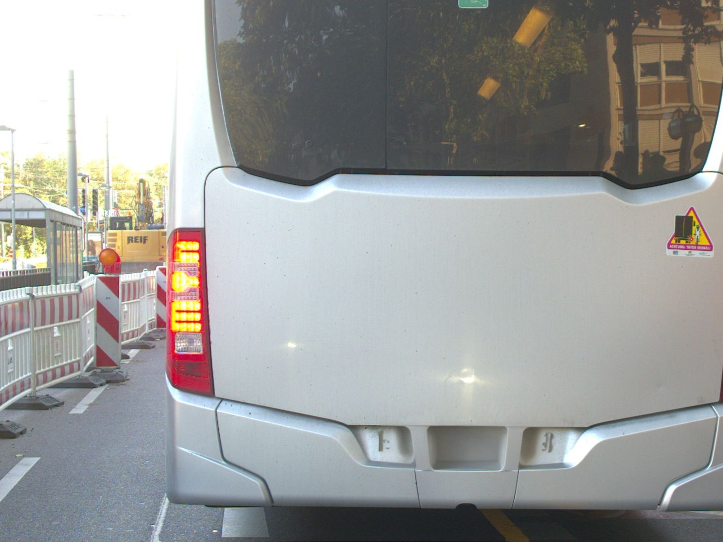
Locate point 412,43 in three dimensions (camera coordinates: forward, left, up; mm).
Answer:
(6251, -205, 915)

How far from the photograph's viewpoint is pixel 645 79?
627 cm

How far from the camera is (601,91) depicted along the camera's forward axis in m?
6.34

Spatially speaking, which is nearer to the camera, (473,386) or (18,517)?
(473,386)

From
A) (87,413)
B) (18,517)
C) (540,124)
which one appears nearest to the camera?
(540,124)

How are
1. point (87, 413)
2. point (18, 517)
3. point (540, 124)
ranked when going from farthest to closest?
1. point (87, 413)
2. point (18, 517)
3. point (540, 124)

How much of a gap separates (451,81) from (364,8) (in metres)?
0.46

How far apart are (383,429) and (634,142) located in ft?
5.06

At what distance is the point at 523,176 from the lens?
20.6 feet

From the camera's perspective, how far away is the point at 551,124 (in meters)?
6.25

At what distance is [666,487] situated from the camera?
626cm

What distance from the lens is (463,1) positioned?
622cm

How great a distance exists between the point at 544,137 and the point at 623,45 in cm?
50

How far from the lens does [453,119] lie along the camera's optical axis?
20.7 ft

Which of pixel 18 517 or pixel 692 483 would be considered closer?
pixel 692 483

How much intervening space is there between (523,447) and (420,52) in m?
1.65

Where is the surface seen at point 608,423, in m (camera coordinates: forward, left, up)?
(6.26, -1.00, -0.61)

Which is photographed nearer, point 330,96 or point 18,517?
point 330,96

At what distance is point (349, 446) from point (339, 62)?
1.54m

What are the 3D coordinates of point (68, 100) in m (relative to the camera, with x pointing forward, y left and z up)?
(58.97, 11.12, 6.47)

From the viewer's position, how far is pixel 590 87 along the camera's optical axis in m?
6.26

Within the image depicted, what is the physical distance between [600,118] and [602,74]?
227mm

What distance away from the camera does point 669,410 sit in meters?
6.26
